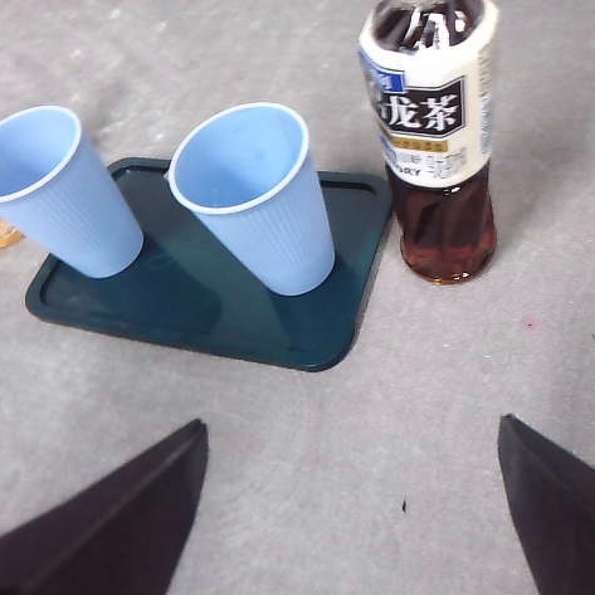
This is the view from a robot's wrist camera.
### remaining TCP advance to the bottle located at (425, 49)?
13.9 cm

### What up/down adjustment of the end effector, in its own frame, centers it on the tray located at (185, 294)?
Down by 7.2 cm

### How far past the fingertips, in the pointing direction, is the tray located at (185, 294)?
27.7 cm

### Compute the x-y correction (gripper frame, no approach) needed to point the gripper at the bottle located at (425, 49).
Right by 2.9 cm, up by 8.3 cm

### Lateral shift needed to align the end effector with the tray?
Left by 11.9 cm

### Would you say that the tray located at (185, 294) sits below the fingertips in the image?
No

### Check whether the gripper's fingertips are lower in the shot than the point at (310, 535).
No

